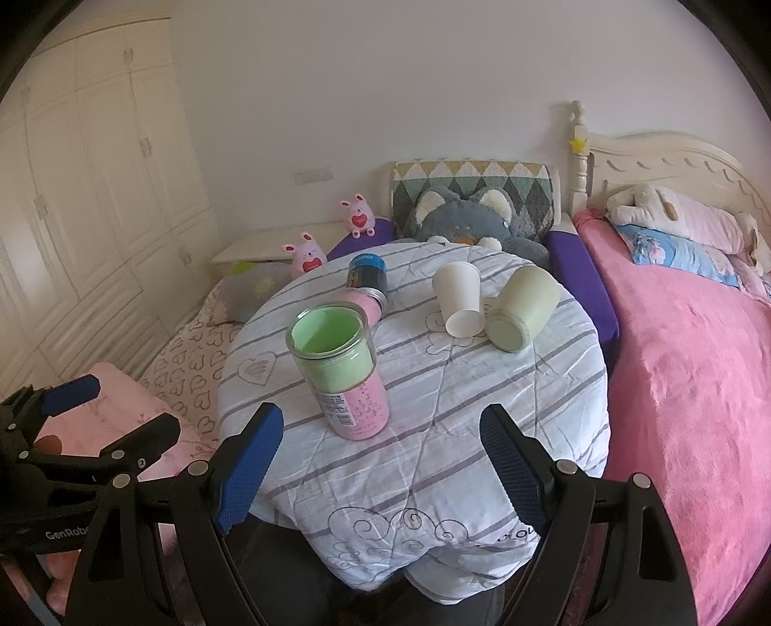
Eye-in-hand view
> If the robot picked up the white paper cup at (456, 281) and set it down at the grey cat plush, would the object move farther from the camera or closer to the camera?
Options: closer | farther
farther
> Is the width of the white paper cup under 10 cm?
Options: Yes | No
Yes
